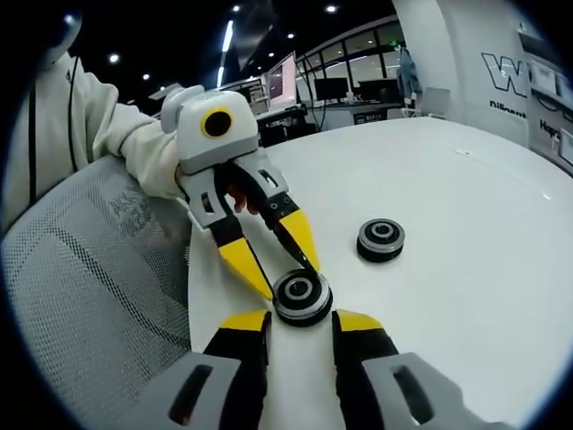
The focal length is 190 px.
(1) The point at <292, 80> from the wheel at <303, 296>, distance?
Solution: 792 mm
(2) How far is the wheel at <303, 296> from me, looking through this camera?
Solution: 119 mm
(3) I'd like the distance from the camera to the point at <394, 306>.
Solution: 111 mm
(4) Does the point at <191, 125> or the point at <420, 324> sit farther from the camera?
Solution: the point at <191, 125>
